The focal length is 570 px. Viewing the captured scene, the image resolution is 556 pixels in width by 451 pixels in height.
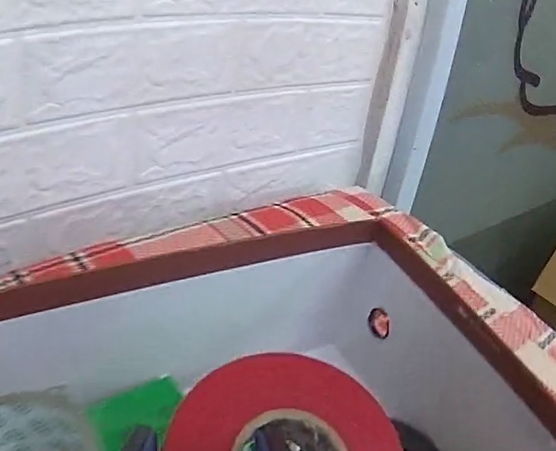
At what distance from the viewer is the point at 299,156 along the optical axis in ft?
2.04

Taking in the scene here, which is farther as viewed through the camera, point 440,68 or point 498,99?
point 498,99

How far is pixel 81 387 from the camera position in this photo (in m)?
0.28

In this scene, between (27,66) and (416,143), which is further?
(416,143)

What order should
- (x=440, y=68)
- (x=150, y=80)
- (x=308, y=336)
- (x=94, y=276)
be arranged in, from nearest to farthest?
(x=94, y=276) → (x=308, y=336) → (x=150, y=80) → (x=440, y=68)

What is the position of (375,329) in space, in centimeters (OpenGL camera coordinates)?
(6.1, -6.4, -35.2)

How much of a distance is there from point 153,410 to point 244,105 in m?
0.33

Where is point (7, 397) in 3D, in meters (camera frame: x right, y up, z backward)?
(-0.130, -0.081, -0.245)

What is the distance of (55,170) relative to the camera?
1.427ft

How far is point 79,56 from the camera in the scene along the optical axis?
40.3 cm

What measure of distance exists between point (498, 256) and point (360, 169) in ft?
1.78

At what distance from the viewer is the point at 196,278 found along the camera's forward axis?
28.9cm

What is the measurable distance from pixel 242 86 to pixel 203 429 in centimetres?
42.9

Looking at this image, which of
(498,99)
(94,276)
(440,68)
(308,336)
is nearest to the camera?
(94,276)

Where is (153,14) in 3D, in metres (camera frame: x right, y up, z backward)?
(-0.093, 0.171, -0.428)

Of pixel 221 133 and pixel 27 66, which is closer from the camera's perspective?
pixel 27 66

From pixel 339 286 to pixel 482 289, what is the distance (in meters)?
0.20

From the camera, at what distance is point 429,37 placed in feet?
2.08

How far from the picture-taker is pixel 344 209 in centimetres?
56.6

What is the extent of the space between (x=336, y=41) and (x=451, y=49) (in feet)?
0.55

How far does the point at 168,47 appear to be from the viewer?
45.3 centimetres

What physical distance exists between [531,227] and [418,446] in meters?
0.98

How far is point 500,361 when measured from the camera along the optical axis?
0.27m
